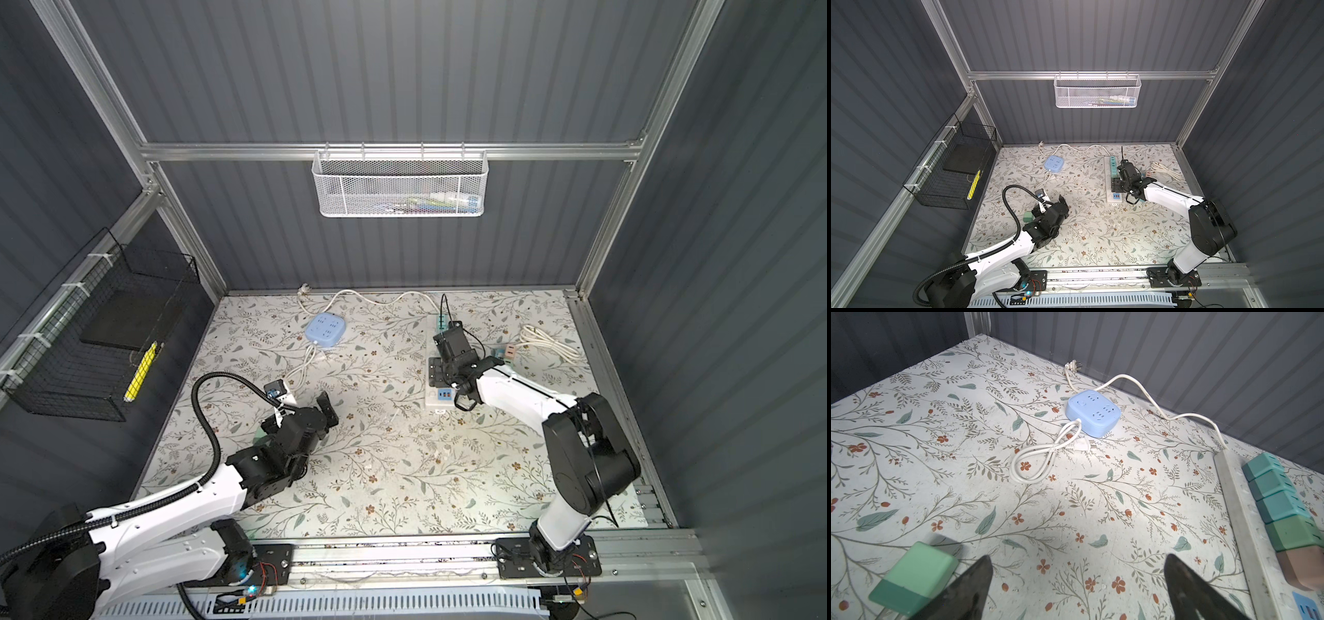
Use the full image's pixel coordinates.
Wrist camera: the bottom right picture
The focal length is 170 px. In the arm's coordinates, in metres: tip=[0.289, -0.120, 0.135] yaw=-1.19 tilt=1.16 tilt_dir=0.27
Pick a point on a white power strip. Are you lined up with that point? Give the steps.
White power strip: at (1239, 499)
Where the gripper would land, going straight down: (1047, 591)
Gap right in the image ≈ 0.324 m
Gap up in the image ≈ 0.128 m
Image right, in the arm's axes = (cos(yaw), sin(yaw)) = (cos(-1.19), sin(-1.19)) = (0.372, -0.928)
Image up, in the arm's axes = (-sin(yaw), cos(yaw)) = (0.928, 0.372)
Move = gap right * image right + gap up * image up = 0.324 * (0.372, -0.928) + 0.128 * (0.928, 0.372) = (0.239, -0.253) m
New position = tip + move = (0.289, -0.120) + (0.239, -0.253) = (0.528, -0.373) m
Length of the move = sqrt(0.239^2 + (-0.253)^2) = 0.348 m
Lined up (within 0.02 m)? 0.348 >= 0.02, so no
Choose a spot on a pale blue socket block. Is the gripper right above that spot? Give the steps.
Pale blue socket block: at (1093, 415)
Where the gripper would land, going straight down: (1047, 591)
Gap right in the image ≈ 0.059 m
Gap up in the image ≈ 0.263 m
Image right, in the arm's axes = (cos(yaw), sin(yaw)) = (cos(-1.19), sin(-1.19)) = (0.372, -0.928)
Image up, in the arm's axes = (-sin(yaw), cos(yaw)) = (0.928, 0.372)
Move = gap right * image right + gap up * image up = 0.059 * (0.372, -0.928) + 0.263 * (0.928, 0.372) = (0.266, 0.043) m
New position = tip + move = (0.289, -0.120) + (0.266, 0.043) = (0.555, -0.077) m
Length of the move = sqrt(0.266^2 + 0.043^2) = 0.269 m
Lined up (within 0.02 m)? 0.269 >= 0.02, so no
